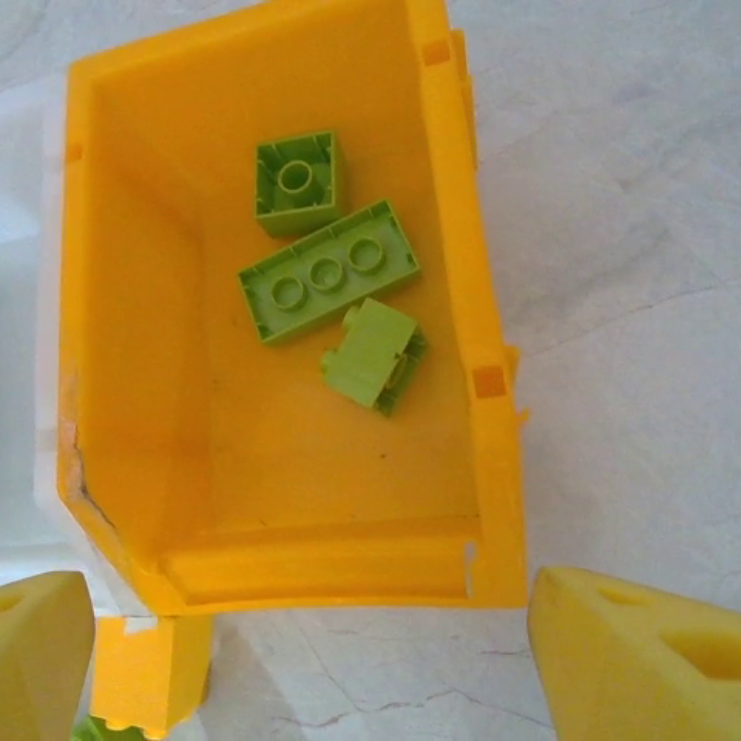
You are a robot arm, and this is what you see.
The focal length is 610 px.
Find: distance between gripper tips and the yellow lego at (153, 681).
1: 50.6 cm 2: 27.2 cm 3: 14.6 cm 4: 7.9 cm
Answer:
3
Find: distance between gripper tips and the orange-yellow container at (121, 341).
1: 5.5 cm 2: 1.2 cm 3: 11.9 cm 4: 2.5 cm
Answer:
3
